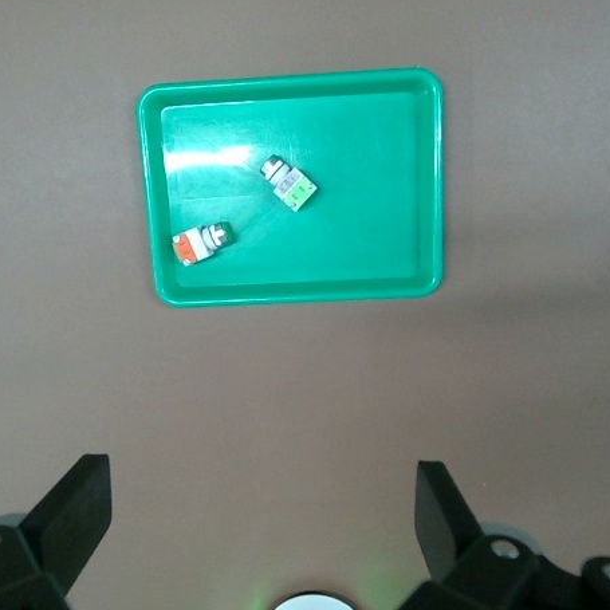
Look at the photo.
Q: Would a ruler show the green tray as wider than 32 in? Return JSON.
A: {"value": false}
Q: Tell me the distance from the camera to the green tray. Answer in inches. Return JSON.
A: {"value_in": 23.4}
